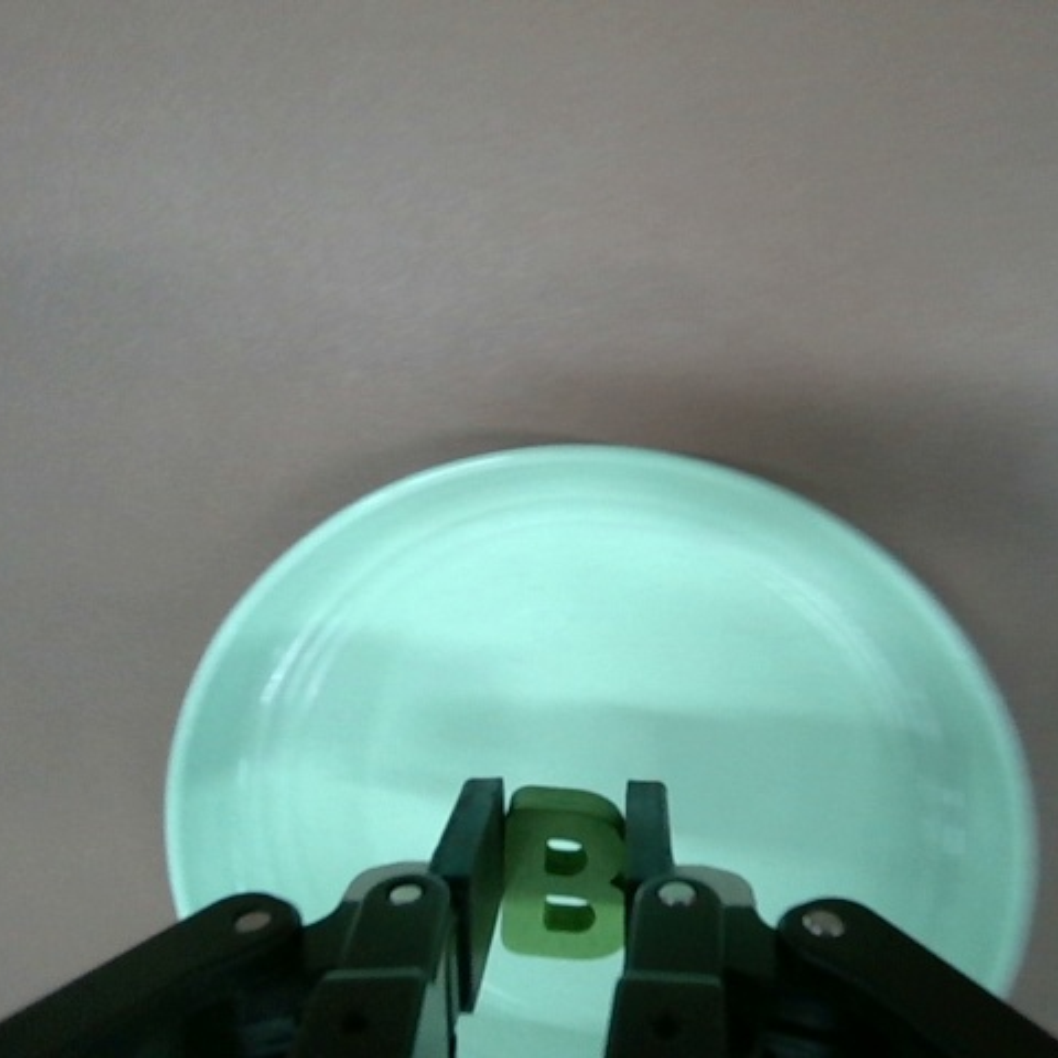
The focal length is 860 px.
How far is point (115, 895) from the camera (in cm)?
23.5
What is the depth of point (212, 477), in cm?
20.9
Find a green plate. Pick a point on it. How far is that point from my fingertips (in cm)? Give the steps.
Where the fingertips would meet: pixel (561, 861), depth ≈ 16.4 cm
Green plate: pixel (596, 618), depth ≈ 20.7 cm
Forward = object depth - fingertip depth = 20.7 - 16.4 = 4.3 cm
Right of the fingertips ≈ 0.6 cm
Down from the fingertips ≈ -4.3 cm
Distance = √(forward² + right² + down²) = √(4.3² + 0.6² + (-4.3)²) = 6.1 cm
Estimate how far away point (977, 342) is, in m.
0.193
